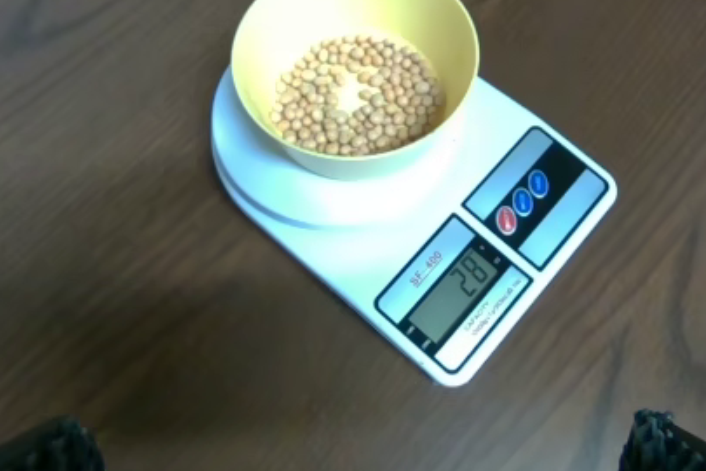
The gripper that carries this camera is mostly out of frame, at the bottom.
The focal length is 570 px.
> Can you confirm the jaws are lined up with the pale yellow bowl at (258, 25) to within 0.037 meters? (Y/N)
N
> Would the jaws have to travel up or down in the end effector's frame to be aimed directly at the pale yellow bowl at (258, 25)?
Move up.
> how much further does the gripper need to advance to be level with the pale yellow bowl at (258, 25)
About 237 millimeters, forward only.
